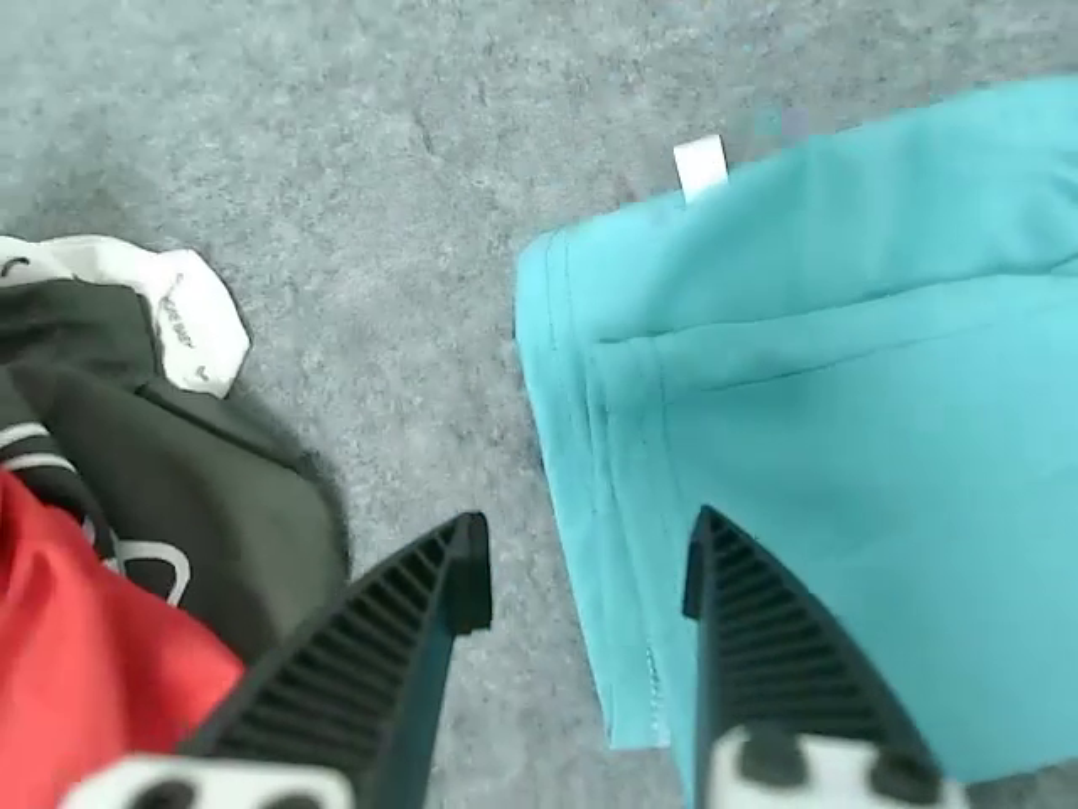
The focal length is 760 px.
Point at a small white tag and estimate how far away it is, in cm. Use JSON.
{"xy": [699, 166], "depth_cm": 23.3}
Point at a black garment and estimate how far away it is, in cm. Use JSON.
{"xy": [152, 454], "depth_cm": 22.9}
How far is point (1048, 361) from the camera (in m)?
0.204
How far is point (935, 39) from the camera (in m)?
0.238
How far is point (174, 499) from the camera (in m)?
0.225
